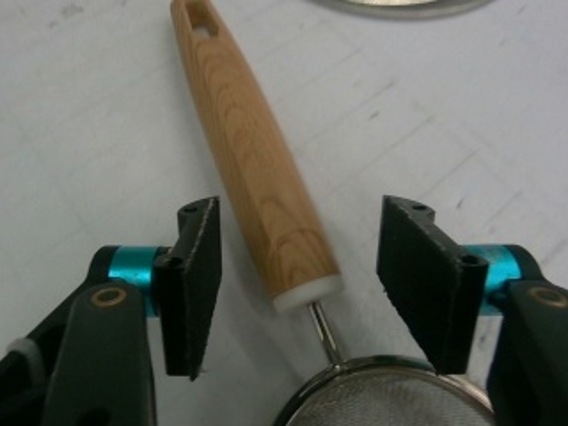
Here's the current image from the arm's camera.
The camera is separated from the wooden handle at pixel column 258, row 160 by 10.5 cm.
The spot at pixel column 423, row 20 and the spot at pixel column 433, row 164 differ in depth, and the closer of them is the spot at pixel column 433, row 164.
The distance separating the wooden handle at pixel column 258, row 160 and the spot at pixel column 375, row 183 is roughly 4.5 cm.
